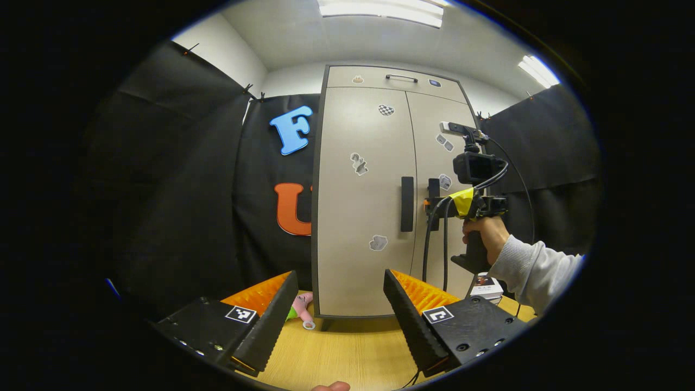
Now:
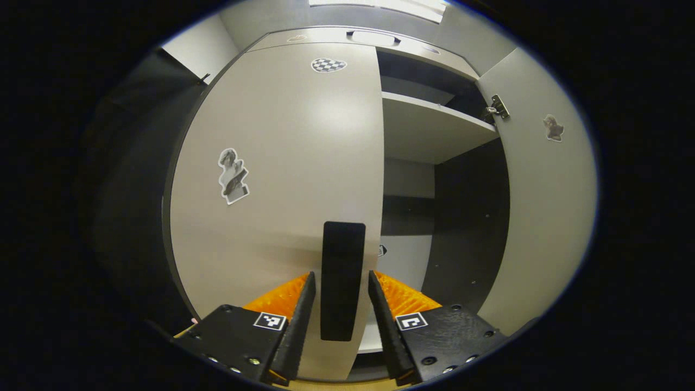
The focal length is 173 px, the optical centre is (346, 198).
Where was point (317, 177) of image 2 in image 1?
[393, 165]
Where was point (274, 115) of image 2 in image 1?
[371, 140]
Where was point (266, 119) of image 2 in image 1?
[368, 141]
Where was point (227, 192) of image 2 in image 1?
[357, 171]
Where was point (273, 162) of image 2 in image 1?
[376, 159]
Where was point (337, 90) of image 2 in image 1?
[394, 128]
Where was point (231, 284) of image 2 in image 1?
[357, 211]
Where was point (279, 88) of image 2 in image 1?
[368, 125]
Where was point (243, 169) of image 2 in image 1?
[364, 162]
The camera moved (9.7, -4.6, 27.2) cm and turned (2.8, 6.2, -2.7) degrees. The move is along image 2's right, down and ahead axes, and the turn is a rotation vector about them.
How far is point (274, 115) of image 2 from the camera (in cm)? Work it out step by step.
Same point in image 1: (371, 140)
Lens distortion: too large to triangulate
Estimated depth ~ 14.7 cm
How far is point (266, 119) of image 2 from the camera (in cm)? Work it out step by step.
Same point in image 1: (368, 141)
Lens distortion: too large to triangulate
Estimated depth ~ 14.6 cm
